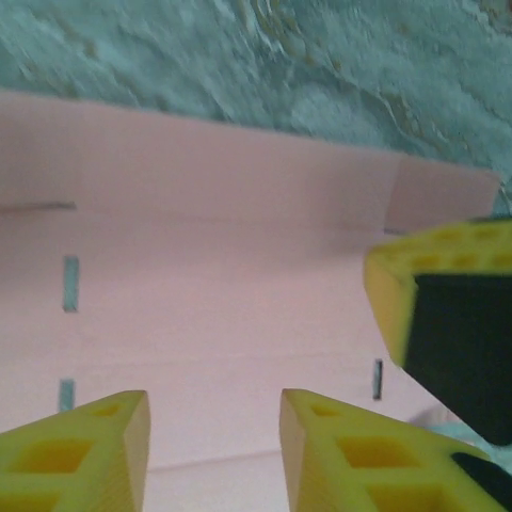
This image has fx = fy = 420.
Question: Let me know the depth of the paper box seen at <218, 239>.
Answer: 0.176 m

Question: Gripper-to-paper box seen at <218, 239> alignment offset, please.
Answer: right by 0.002 m and up by 0.002 m

